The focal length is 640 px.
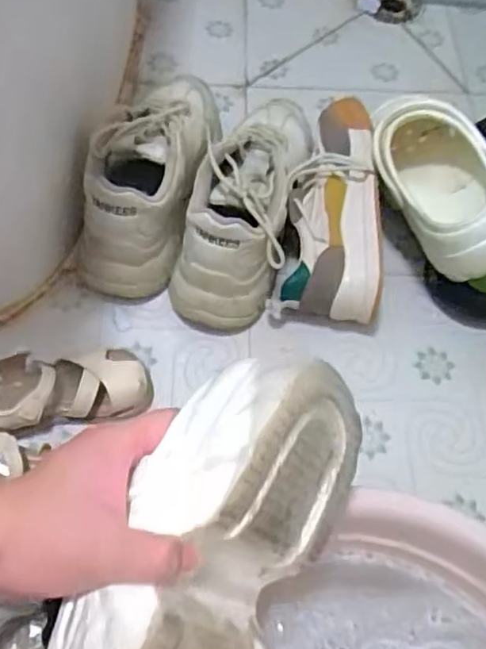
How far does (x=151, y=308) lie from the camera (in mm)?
664

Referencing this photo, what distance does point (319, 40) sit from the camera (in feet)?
2.943

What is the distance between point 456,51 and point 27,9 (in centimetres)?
75.5

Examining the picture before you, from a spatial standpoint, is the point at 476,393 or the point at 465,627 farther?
the point at 476,393

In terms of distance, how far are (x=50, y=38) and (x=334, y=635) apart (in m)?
1.160

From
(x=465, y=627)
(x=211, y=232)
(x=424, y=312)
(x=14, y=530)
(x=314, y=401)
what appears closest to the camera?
(x=14, y=530)

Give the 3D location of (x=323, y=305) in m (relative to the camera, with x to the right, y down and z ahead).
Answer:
(0.082, -0.020, 0.648)

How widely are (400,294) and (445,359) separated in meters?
0.084

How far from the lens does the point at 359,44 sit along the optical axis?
35.50 inches

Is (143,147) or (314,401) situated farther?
(143,147)

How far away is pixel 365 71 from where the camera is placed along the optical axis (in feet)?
2.895

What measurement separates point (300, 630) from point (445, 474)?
0.723 feet

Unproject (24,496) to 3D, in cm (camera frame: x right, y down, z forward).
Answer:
(-10.9, 8.6, 32.0)

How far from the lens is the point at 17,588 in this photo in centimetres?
30.7

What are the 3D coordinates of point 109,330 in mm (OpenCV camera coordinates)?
(-137, 6, 653)

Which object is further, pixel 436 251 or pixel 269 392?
pixel 436 251

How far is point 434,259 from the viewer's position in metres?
0.610

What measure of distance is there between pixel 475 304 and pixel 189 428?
42.0cm

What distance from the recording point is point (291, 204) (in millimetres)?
645

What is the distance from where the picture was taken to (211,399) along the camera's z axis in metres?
0.353

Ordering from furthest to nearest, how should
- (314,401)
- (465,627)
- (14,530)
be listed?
(465,627)
(314,401)
(14,530)

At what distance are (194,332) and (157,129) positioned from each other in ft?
0.696

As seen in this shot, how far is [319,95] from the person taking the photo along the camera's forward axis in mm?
853
